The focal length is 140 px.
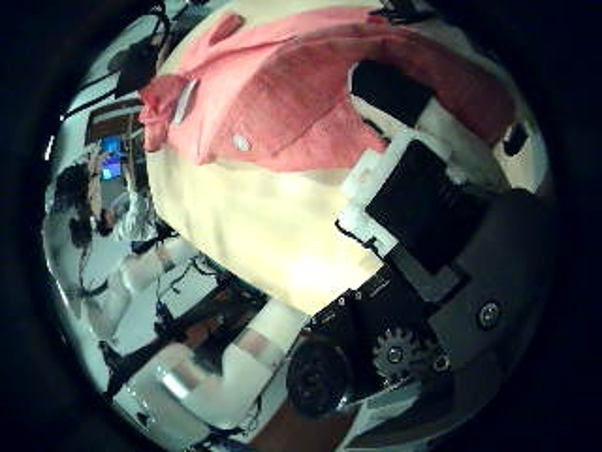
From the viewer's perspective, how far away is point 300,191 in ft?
0.55

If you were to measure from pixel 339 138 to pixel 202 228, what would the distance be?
363 mm

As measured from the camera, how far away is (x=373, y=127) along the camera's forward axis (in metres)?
0.11

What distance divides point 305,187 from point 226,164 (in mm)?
142

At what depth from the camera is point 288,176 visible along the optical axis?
166mm

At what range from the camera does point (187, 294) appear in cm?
136.0

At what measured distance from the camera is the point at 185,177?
0.29 meters

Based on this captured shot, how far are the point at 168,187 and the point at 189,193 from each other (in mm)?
188

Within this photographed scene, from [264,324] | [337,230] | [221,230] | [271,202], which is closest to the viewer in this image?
[337,230]

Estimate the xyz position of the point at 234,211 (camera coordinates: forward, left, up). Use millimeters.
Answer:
(236, 108, 18)

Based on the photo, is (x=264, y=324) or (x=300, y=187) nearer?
(x=300, y=187)

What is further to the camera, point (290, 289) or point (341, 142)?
point (290, 289)

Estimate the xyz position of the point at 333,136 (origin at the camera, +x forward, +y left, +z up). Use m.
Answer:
(0.117, -0.035, 0.080)

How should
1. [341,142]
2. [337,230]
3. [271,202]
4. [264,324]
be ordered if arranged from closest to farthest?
1. [341,142]
2. [337,230]
3. [271,202]
4. [264,324]

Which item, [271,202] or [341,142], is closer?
[341,142]

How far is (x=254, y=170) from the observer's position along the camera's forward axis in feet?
0.61

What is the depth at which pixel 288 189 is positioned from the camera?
17.2 cm

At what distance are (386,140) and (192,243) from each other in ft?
1.76

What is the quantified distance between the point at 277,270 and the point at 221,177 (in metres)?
0.19

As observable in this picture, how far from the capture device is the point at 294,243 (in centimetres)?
19.8

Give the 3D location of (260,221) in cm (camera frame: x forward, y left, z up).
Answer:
(21.4, 5.4, 0.2)

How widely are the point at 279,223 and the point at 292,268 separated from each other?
7.7cm

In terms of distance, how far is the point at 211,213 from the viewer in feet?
0.90
